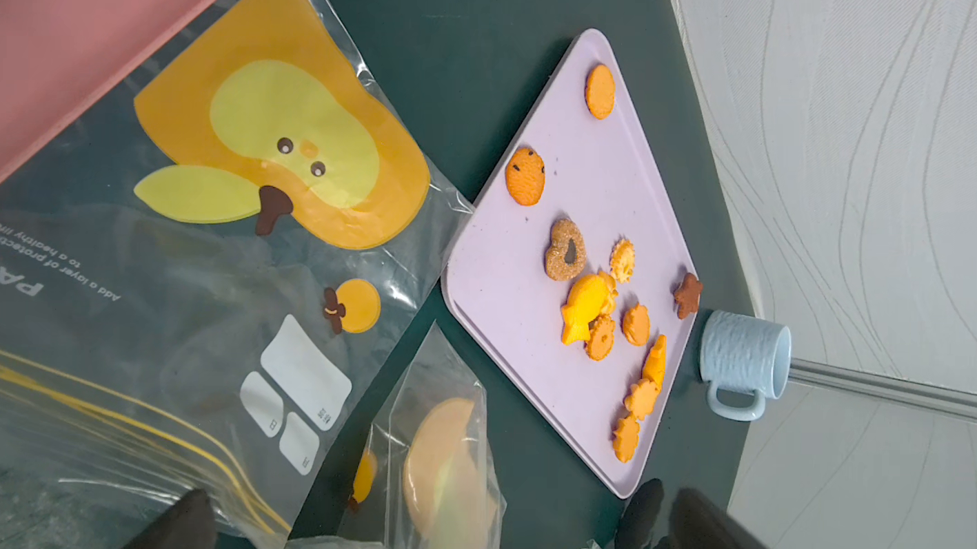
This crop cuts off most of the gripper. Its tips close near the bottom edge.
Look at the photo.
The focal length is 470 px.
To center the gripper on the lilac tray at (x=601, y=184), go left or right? My answer: right.
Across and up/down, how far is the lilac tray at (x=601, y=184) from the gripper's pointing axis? You'd move 148 mm to the right and 49 mm down.
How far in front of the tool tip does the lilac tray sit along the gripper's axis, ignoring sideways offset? 348 mm ahead.
